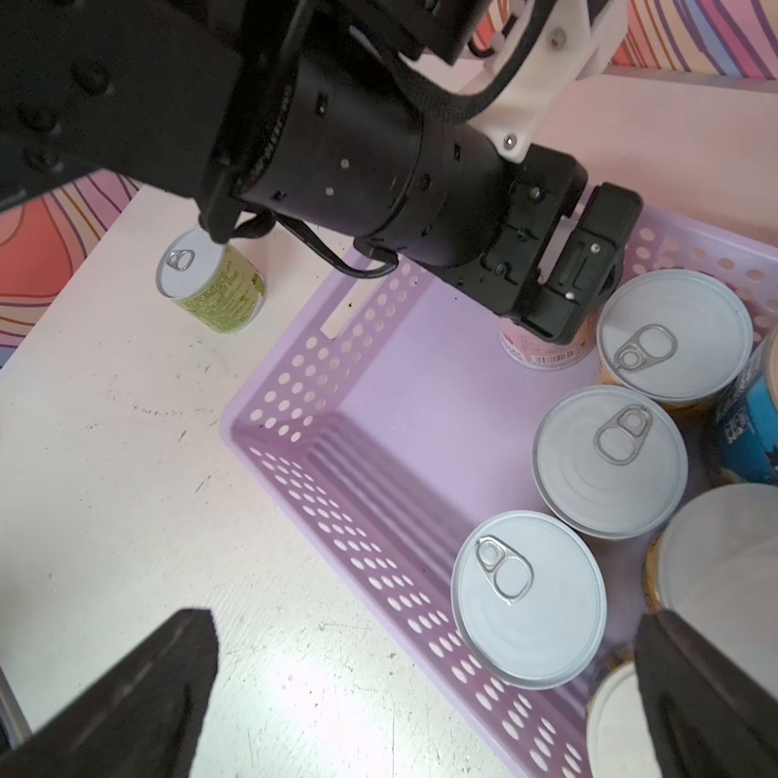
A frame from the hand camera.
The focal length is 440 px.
Operator: Quick one: is the green-label can under 2 inches wide?
Robot: No.
Operator: the depth at the lavender basket?
Robot: Roughly 13.8 inches.
